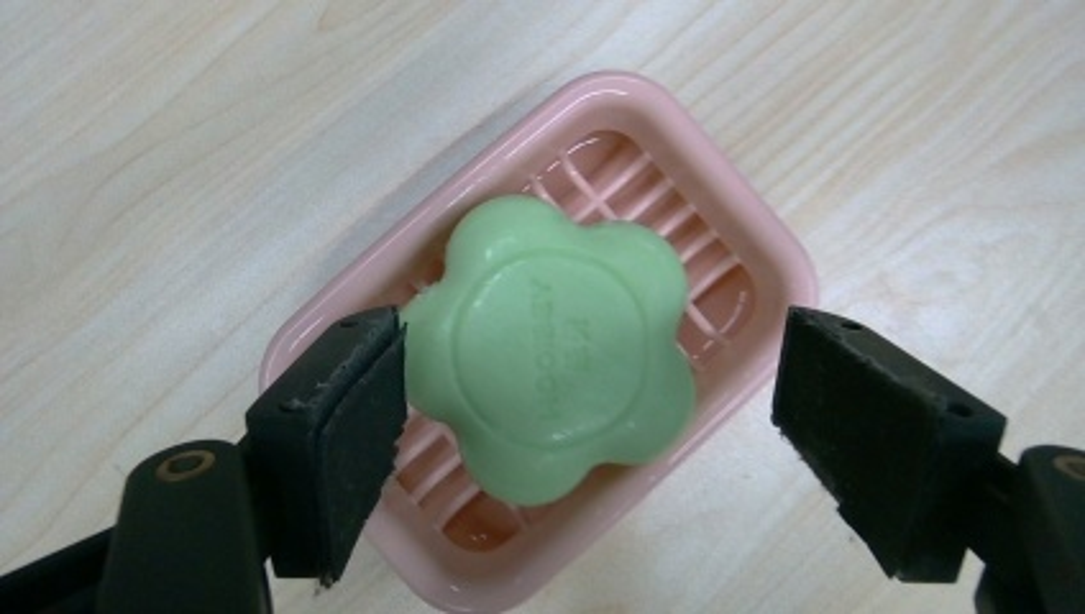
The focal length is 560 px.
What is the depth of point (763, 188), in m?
0.17
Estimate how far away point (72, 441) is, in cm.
15.4
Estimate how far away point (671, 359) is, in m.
0.11
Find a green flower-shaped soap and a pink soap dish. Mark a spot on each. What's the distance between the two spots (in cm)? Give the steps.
Green flower-shaped soap: pixel (548, 369), depth ≈ 10.9 cm
Pink soap dish: pixel (607, 152), depth ≈ 15.0 cm
Gap across the image ≈ 5.7 cm
Depth gap = 15.0 − 10.9 = 4.1 cm
Straight-line distance = √(gap across the image² + depth gap²) = √(5.7² + 4.1²) = 7.0 cm
